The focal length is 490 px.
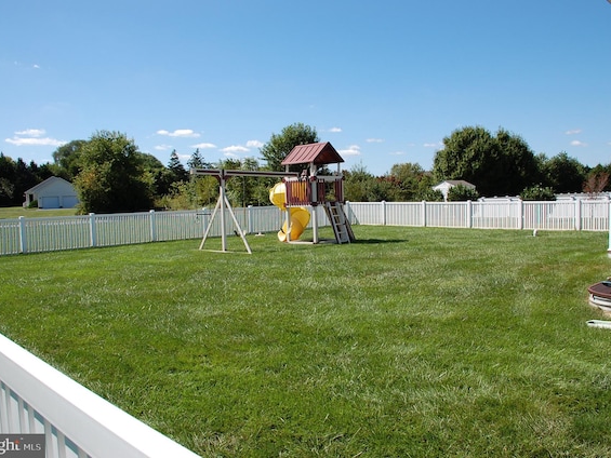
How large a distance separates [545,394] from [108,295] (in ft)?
19.0

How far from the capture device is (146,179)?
99.9ft

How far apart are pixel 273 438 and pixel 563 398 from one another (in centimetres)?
198

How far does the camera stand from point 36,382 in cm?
140

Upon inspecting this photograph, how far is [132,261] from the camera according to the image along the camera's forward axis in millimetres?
10811

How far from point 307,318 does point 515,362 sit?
7.39 ft

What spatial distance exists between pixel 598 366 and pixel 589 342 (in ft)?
2.09

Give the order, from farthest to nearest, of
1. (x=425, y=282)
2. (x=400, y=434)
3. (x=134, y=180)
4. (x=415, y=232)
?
1. (x=134, y=180)
2. (x=415, y=232)
3. (x=425, y=282)
4. (x=400, y=434)

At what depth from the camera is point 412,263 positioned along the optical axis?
9.62 meters

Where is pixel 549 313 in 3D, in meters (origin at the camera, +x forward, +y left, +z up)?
(5.39, -2.73, -0.95)

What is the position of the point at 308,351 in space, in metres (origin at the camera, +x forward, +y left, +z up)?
(4.30, -0.03, -1.08)

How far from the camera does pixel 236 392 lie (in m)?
3.48

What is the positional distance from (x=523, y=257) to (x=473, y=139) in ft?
104

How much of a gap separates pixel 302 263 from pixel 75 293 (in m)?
4.27

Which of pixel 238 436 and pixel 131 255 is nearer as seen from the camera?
pixel 238 436

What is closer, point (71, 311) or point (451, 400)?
point (451, 400)

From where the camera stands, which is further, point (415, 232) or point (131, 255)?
point (415, 232)

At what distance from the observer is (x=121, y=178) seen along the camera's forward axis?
28.6m

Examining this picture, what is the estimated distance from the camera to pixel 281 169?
3658cm

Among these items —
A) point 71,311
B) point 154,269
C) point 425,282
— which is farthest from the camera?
point 154,269

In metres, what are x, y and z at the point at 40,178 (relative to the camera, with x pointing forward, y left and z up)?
(64.26, 34.37, 6.53)

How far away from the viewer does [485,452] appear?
2.61 metres

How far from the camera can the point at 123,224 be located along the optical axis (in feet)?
50.6
